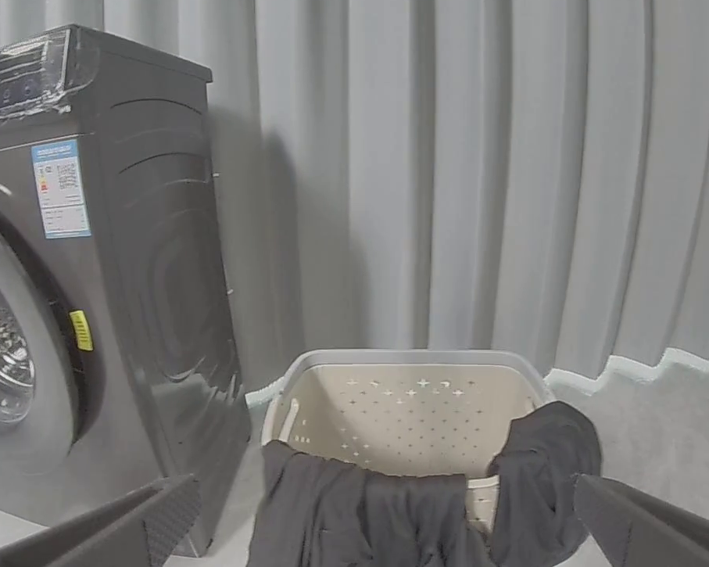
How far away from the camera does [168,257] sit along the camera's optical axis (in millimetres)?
593

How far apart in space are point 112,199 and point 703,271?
1495mm

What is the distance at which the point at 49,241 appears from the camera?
42.7cm

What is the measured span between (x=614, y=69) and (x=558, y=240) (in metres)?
0.462

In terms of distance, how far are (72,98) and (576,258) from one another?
3.714ft

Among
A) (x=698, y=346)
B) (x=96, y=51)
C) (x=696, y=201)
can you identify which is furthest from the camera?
(x=698, y=346)

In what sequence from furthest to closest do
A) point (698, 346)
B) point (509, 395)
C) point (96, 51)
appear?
point (698, 346), point (509, 395), point (96, 51)

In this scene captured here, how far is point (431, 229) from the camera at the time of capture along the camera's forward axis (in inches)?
39.70

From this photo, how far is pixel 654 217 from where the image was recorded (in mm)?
971

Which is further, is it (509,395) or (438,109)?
(438,109)

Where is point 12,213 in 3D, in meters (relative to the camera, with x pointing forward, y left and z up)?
(0.417, 0.427, 0.084)

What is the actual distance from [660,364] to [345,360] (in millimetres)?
1119

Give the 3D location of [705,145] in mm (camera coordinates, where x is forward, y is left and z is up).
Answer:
(833, -941, 373)

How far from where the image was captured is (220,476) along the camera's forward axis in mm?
752

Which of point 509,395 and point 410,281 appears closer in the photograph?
point 509,395

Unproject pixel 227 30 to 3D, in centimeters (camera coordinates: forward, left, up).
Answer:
(81.1, 29.5, 56.9)

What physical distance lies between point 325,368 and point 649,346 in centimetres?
104.3

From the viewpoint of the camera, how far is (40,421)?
0.485 m

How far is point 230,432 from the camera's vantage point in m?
0.823

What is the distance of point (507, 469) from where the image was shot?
408 mm

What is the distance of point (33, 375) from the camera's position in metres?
0.465

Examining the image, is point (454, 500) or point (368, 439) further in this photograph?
point (368, 439)

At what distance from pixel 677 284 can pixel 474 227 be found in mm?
670
